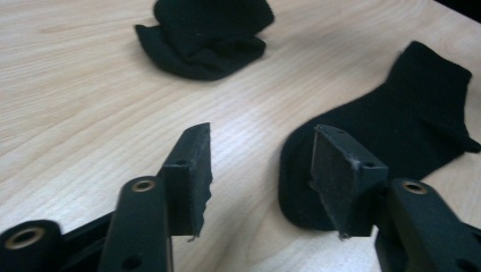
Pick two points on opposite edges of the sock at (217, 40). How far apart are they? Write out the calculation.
Actual span ≈ 9.8 cm
Edges: (140, 40), (260, 40)
Span in pixels = 260 - 140 = 120 px
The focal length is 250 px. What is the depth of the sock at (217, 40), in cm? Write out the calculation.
Distance = focal length * actual span / span in pixels = 250 * 9.8 / 120 = 20.4 cm
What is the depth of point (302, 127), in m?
0.18
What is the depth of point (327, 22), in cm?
29.3
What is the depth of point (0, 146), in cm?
13.3
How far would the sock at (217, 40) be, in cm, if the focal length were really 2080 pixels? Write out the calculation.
Distance = focal length * actual span / span in pixels = 2080 * 9.8 / 120 = 169.9 cm
